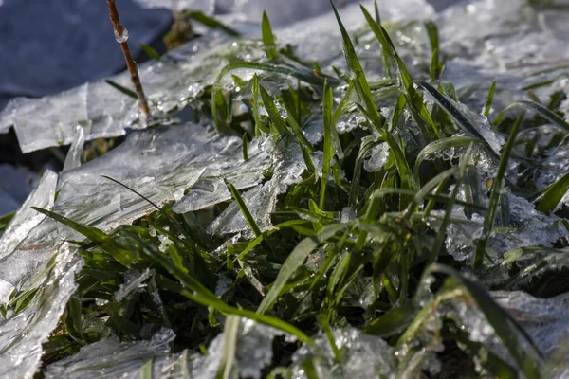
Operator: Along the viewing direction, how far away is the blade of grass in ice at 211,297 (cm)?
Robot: about 37.2 centimeters
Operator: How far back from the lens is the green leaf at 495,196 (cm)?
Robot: about 37.7 centimeters
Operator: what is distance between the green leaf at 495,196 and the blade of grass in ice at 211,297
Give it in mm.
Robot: about 128 millimeters
